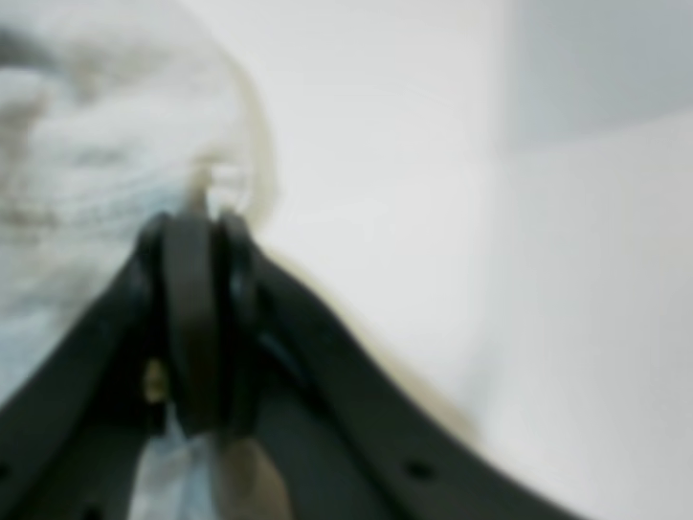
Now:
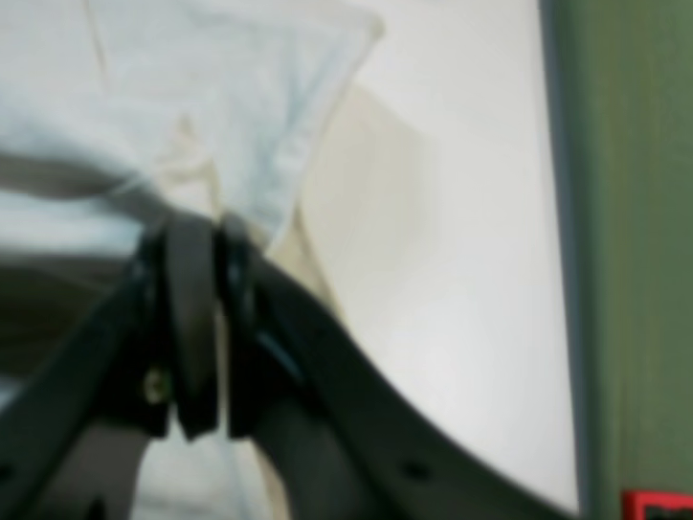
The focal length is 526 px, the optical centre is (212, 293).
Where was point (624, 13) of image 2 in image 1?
out of view
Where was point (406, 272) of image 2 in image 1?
out of view
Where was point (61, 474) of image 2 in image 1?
on the gripper
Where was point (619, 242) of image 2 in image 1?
out of view
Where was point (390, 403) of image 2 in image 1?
on the gripper
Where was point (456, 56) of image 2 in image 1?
out of view
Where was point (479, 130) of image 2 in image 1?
out of view
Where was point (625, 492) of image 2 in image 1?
out of view
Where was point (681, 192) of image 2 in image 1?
out of view
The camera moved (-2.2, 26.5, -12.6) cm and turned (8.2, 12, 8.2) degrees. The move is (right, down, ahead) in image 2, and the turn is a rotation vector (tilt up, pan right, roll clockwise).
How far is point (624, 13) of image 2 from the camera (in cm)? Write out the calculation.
In image 1: out of view, so can't triangulate
Depth by eye ≈ 23.7 cm
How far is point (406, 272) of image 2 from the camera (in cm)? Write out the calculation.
In image 1: out of view, so can't triangulate
Depth by eye ≈ 19.8 cm
